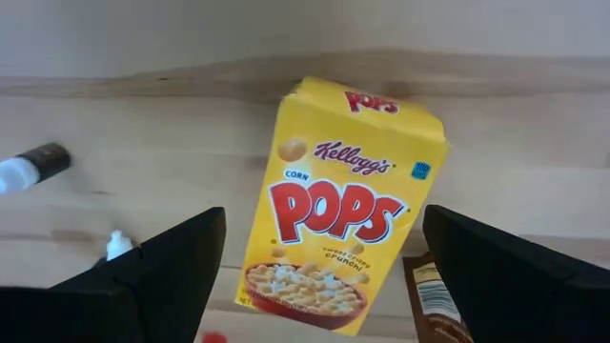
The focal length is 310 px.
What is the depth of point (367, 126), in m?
0.128
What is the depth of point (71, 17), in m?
0.163
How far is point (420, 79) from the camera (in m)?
0.154
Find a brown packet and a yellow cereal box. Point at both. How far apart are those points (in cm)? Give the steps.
Brown packet: at (439, 324), depth ≈ 15.0 cm
Yellow cereal box: at (360, 148), depth ≈ 13.2 cm
Offset in the image plane ≈ 9.5 cm
Depth offset = 15.0 − 13.2 = 1.8 cm
Distance = √(offset in the image plane² + depth offset²) = √(9.5² + 1.8²) = 9.7 cm
